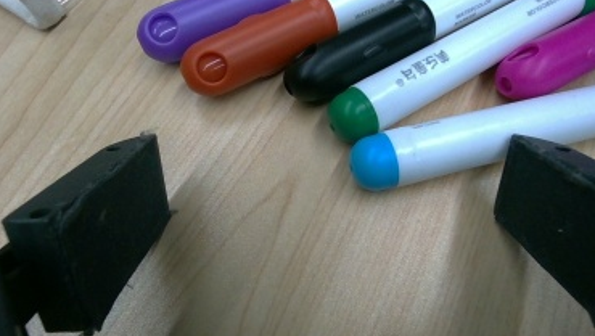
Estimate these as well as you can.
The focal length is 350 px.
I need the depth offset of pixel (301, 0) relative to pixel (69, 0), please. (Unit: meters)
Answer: Roughly -0.021 m
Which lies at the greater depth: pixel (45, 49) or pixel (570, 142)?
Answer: Pixel (45, 49)
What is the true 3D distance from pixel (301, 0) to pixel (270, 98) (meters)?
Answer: Roughly 0.031 m
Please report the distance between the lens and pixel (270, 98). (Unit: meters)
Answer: Roughly 0.109 m
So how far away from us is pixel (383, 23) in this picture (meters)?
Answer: Roughly 0.100 m
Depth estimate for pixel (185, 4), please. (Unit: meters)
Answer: Roughly 0.103 m
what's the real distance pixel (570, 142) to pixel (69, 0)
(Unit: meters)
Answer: Roughly 0.167 m
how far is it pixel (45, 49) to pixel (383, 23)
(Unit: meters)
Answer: Roughly 0.111 m
